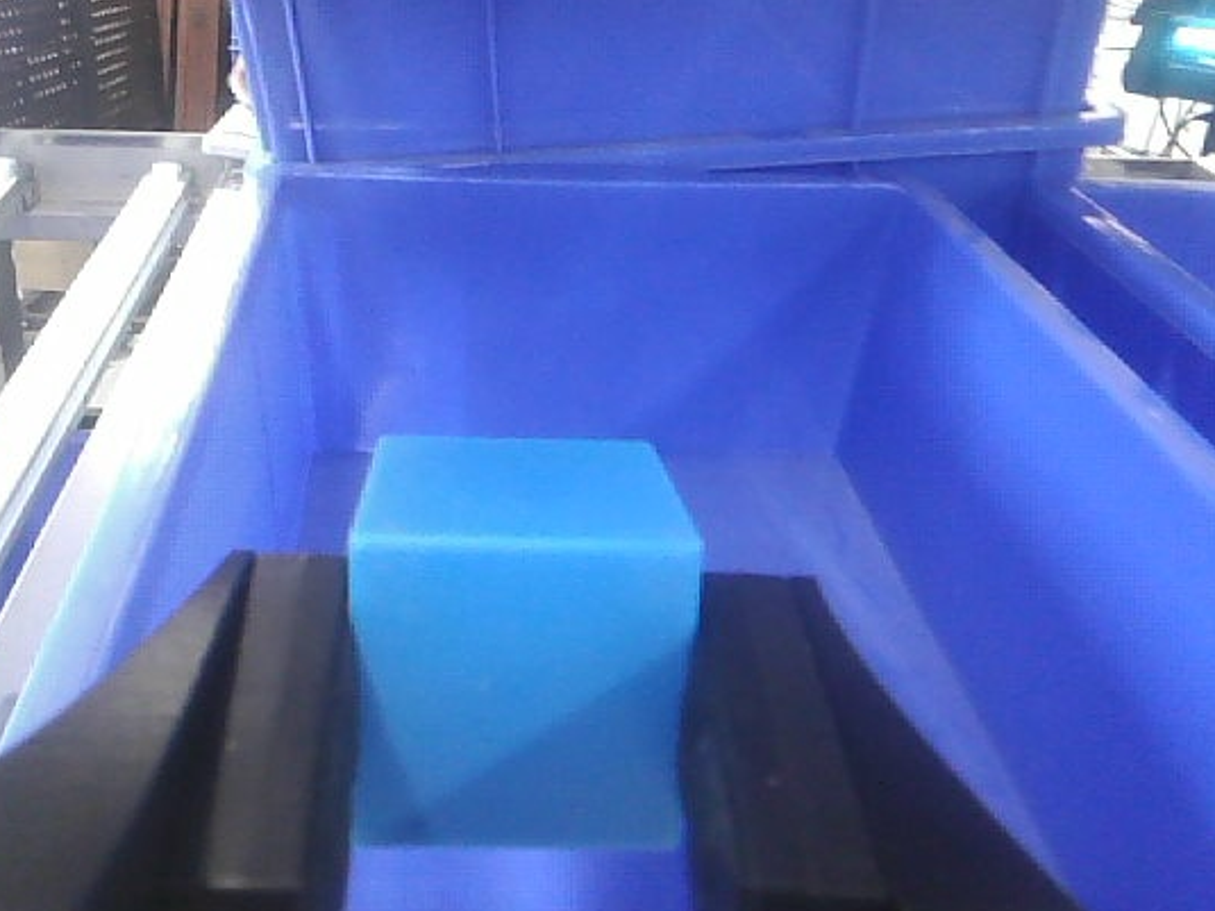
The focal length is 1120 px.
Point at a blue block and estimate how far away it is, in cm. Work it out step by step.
Pixel: (528, 569)
Edge pixels: (360, 639), (689, 646)
Apparent size = √((689 - 360)² + (646 - 639)²) = 329 px
True size ≈ 3.3 cm
Distance = focal length · true size / apparent size = 1120 · 3.3 / 329 = 11.2 cm
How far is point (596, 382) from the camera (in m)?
0.629
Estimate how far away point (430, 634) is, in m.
0.112
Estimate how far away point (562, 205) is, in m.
0.581
